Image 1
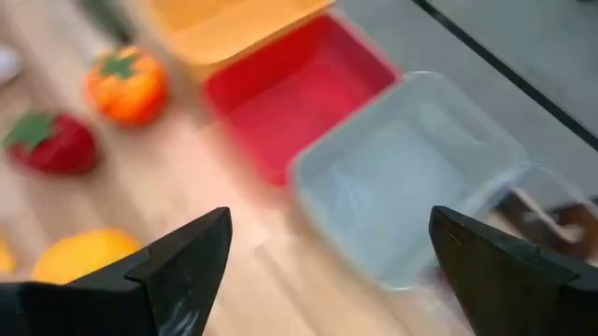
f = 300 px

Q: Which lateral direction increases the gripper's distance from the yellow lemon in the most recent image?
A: right
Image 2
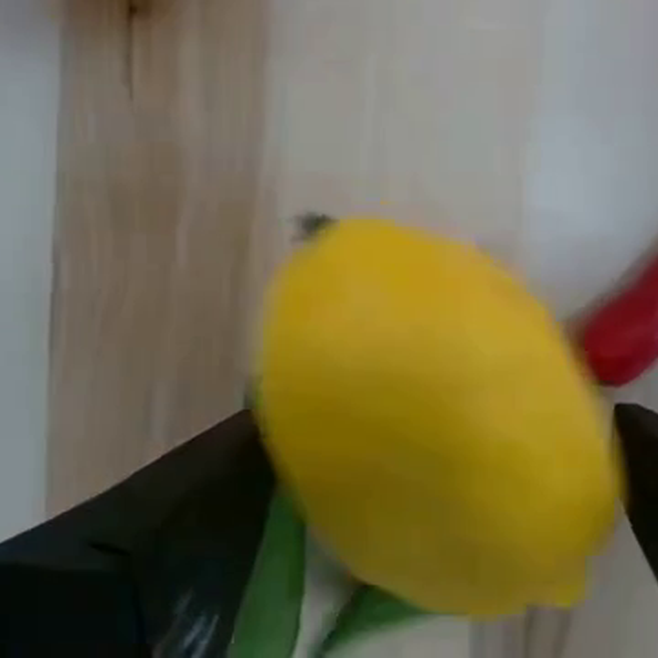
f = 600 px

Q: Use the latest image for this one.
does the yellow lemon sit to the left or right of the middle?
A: right
